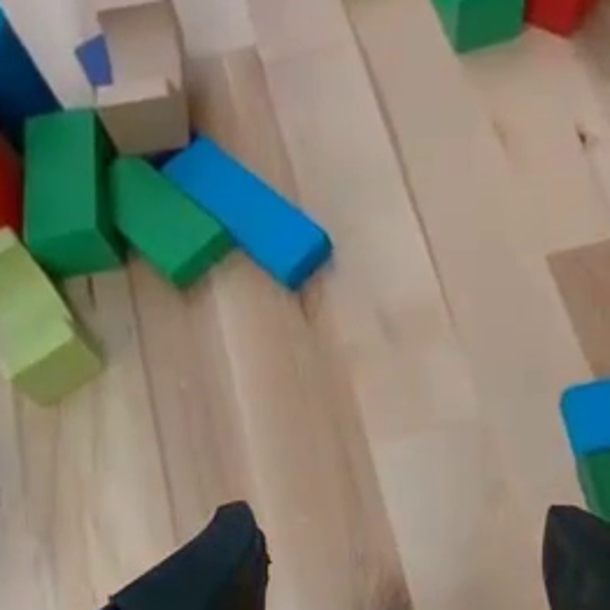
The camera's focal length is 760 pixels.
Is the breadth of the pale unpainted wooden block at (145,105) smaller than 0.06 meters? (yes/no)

Yes.

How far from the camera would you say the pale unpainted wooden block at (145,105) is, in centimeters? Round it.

29

